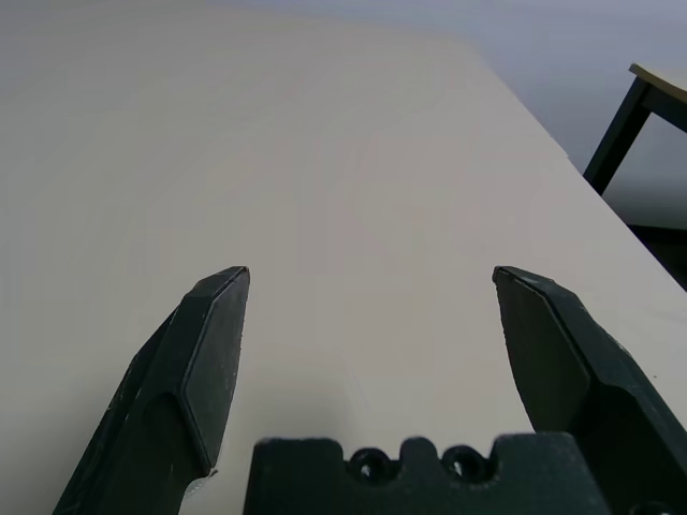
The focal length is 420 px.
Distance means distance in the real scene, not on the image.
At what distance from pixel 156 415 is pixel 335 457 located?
0.110 ft

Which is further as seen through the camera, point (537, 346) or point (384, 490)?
point (537, 346)

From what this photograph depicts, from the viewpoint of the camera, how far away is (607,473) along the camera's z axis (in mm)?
79

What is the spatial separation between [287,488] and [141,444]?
1.08 inches

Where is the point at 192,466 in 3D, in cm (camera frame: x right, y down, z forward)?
(-2.8, 4.1, 8.3)

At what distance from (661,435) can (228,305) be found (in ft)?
0.292

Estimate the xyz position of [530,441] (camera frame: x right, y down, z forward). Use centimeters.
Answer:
(2.9, 2.8, 6.2)

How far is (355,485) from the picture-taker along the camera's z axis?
58mm

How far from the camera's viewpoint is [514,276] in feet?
0.369

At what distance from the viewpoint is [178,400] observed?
0.075 m

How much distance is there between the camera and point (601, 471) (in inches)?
3.14

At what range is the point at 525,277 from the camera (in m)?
0.110

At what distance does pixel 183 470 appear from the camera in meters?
0.080

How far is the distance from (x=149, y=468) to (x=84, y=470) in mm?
11

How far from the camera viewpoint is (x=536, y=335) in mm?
100

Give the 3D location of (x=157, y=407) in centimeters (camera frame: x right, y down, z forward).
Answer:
(-3.1, 2.6, 7.4)

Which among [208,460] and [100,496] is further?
[208,460]

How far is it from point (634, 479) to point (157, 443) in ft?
0.274

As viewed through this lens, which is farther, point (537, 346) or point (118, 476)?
point (537, 346)

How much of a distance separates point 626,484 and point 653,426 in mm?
13

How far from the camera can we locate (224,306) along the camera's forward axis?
102 millimetres
